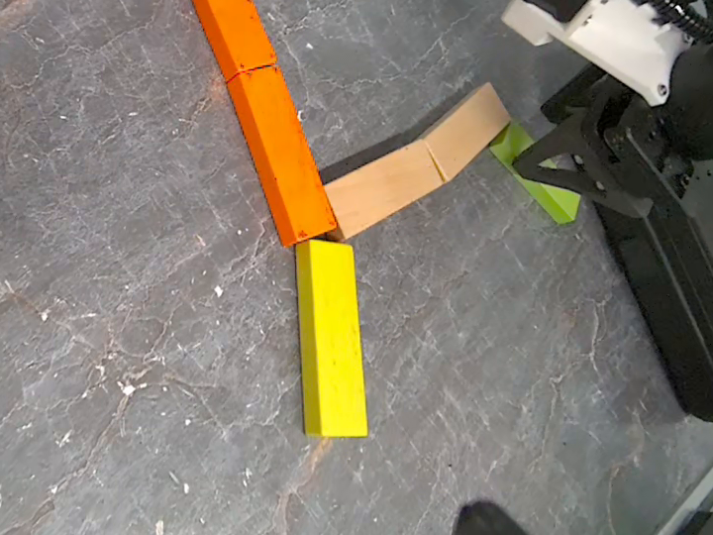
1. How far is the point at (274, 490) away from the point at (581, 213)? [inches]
12.7 inches
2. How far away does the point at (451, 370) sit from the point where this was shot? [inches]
16.5 inches
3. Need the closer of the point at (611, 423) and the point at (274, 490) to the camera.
the point at (274, 490)
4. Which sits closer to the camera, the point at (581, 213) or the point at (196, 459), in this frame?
the point at (196, 459)
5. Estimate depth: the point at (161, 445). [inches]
11.4 inches
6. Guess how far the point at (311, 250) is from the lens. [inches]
13.8 inches
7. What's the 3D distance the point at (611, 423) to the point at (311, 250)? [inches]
10.1 inches
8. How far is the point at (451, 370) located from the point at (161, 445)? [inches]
7.4 inches
